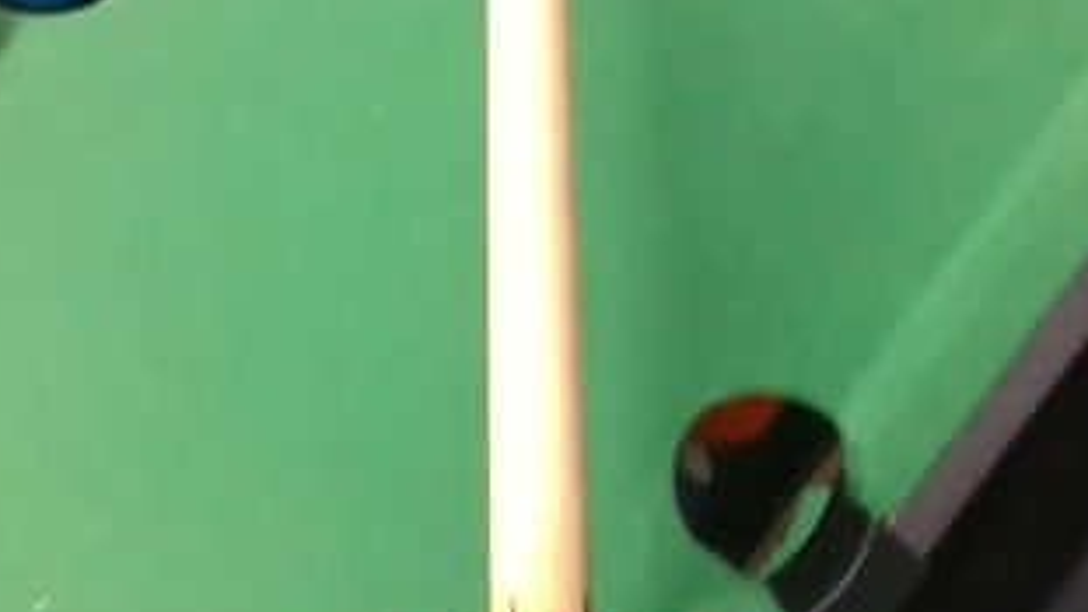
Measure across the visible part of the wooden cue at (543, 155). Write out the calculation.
True size ≈ 1.1 cm
Edges: (489, 155), (576, 155)
Size in pixels = 576 - 489 = 87 px
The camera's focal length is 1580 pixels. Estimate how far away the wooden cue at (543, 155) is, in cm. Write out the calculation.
Depth = focal length × true size / size in pixels = 1580 × 1.1 / 87 = 20.0 cm
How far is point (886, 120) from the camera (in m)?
0.310
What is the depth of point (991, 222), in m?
0.301
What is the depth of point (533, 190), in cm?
18.8
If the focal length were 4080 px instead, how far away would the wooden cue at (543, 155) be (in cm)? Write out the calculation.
Depth = focal length × true size / size in pixels = 4080 × 1.1 / 87 = 51.6 cm
